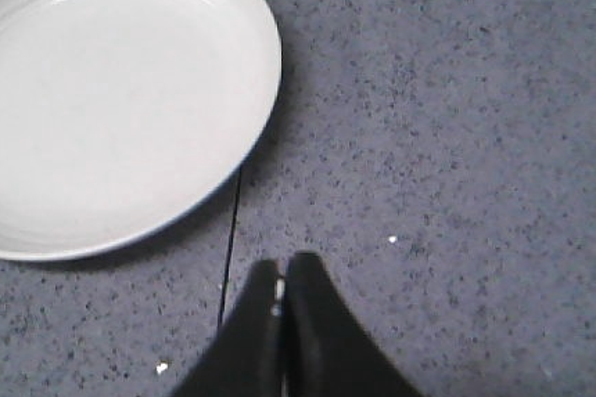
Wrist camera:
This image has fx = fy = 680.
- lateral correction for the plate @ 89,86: 107 millimeters to the left
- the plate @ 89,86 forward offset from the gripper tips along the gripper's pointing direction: 248 millimeters
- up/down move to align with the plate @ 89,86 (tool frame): 39 millimeters down
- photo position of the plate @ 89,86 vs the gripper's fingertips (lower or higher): higher
